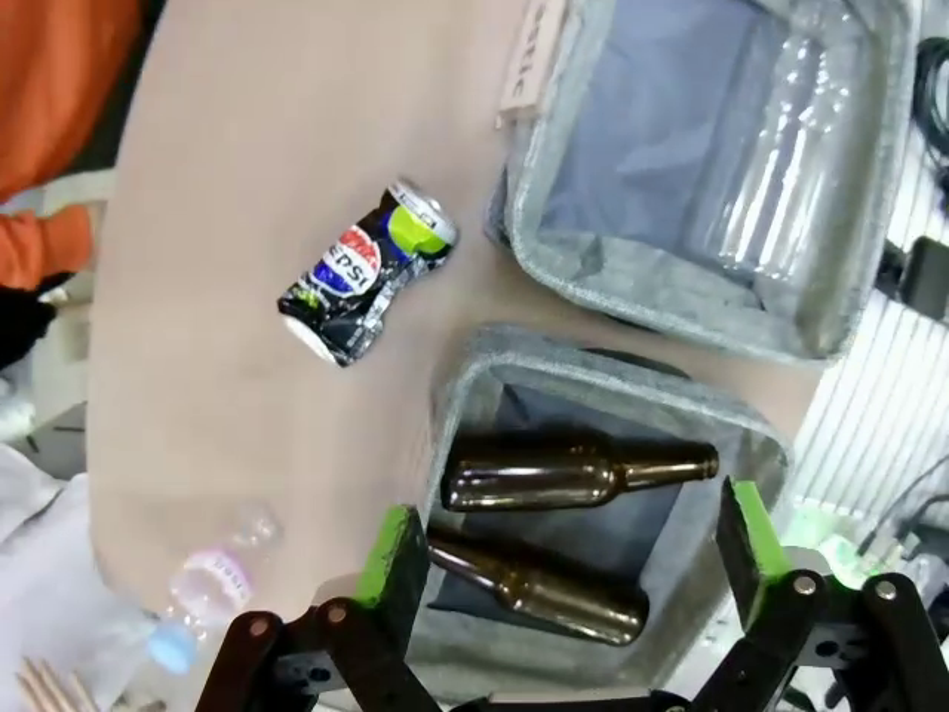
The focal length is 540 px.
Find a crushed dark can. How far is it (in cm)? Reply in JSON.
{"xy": [334, 307], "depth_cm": 33.7}
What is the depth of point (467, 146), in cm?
34.4
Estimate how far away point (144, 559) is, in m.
0.454
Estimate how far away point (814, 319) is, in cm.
30.2
